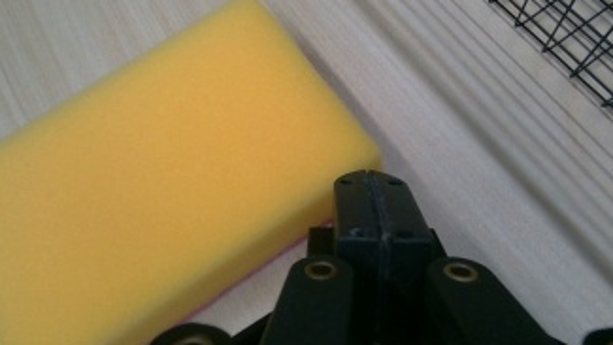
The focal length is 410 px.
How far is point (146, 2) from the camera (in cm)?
16.9
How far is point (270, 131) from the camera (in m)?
0.109
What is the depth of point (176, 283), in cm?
10.0
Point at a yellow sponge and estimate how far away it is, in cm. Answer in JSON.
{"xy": [127, 206], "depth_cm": 10.7}
